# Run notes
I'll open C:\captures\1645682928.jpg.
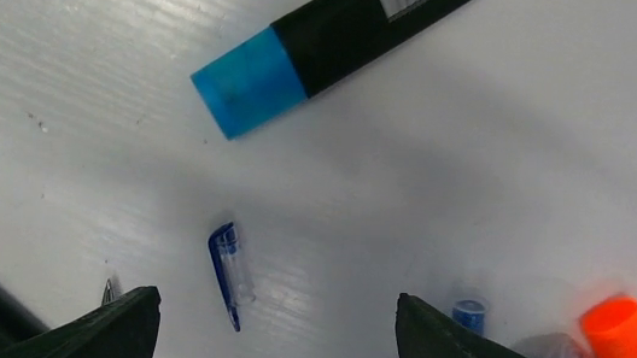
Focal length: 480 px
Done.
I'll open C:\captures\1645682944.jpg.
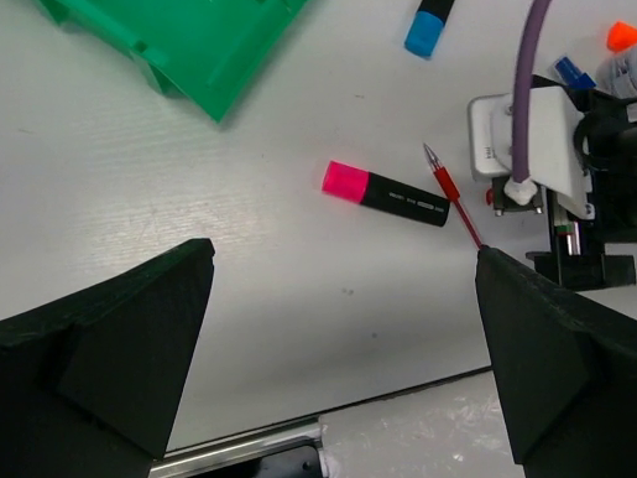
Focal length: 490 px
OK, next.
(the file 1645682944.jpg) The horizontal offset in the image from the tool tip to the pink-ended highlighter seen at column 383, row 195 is 0.023 meters to the right.
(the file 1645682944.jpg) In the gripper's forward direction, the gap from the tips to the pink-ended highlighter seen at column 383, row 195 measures 0.165 meters.
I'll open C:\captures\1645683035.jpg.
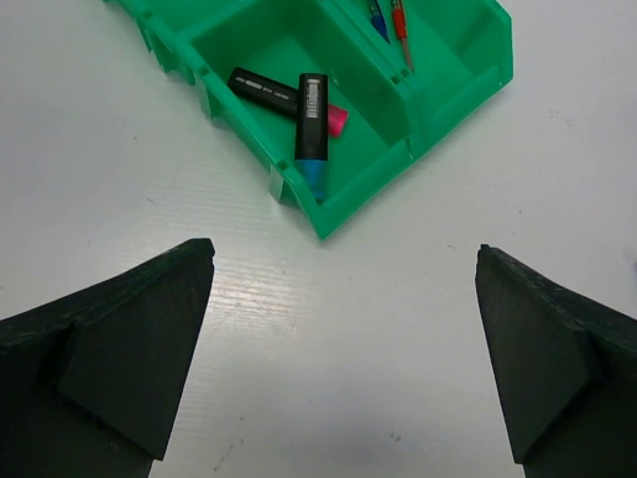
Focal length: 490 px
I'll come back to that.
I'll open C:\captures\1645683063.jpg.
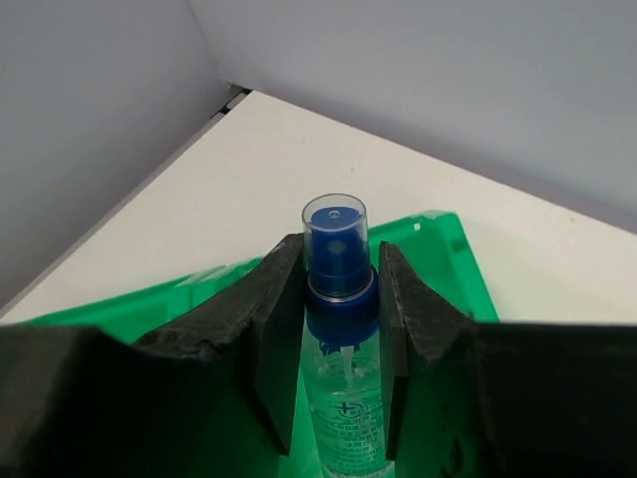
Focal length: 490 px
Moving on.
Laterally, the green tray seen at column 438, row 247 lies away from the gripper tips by 0.041 meters to the right.
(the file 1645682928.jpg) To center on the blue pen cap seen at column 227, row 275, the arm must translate left.
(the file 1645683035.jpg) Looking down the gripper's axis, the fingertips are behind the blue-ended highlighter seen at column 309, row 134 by 0.214 meters.
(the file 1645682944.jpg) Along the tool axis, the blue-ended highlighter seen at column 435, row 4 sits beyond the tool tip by 0.313 meters.
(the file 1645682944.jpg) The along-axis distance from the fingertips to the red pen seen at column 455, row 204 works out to 0.175 meters.
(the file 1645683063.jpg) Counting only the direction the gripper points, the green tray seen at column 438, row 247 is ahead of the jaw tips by 0.043 meters.
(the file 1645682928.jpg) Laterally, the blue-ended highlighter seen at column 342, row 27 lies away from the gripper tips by 0.021 meters to the right.
